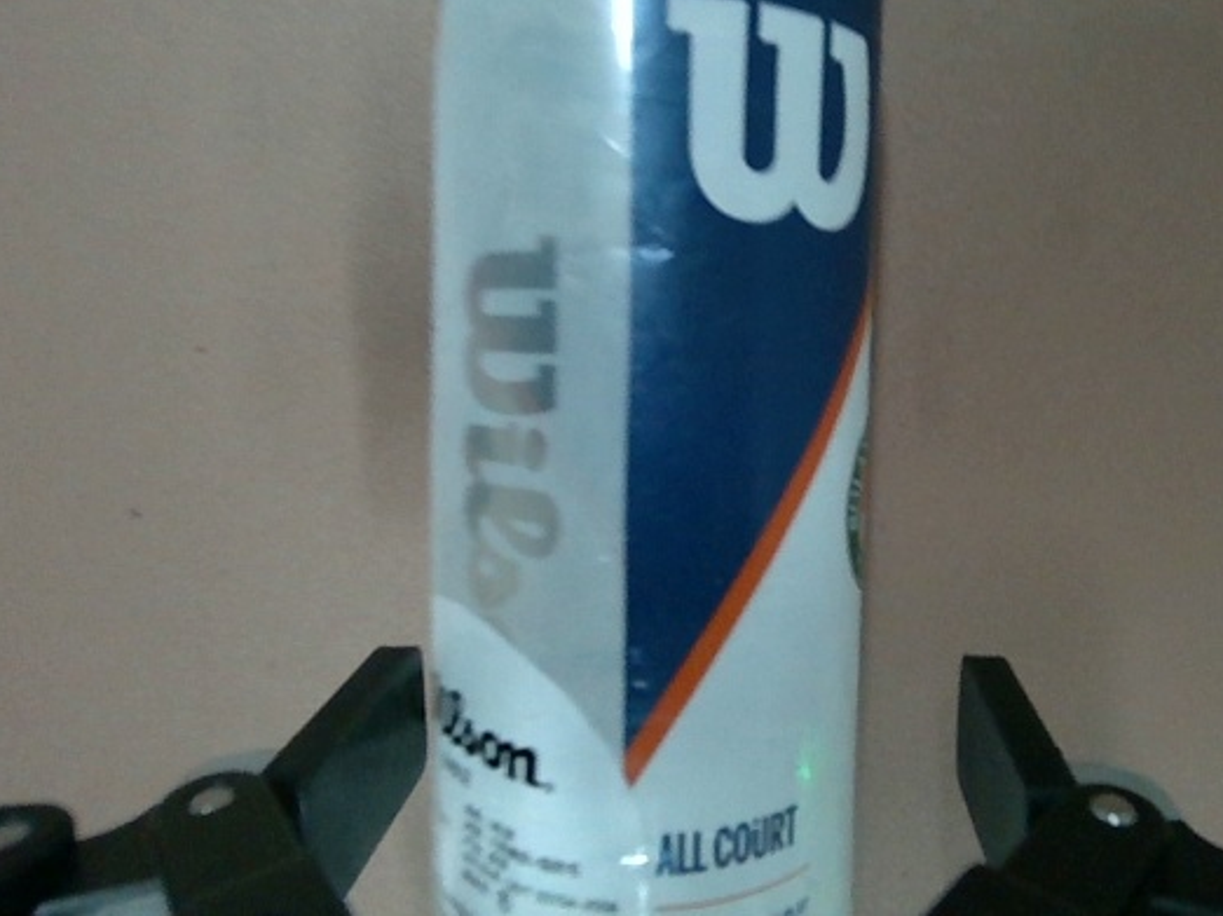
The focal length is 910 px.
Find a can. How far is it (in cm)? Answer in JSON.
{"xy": [657, 59], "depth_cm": 12.1}
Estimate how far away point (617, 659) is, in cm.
12.7
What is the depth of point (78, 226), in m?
0.19
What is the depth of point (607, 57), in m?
0.12
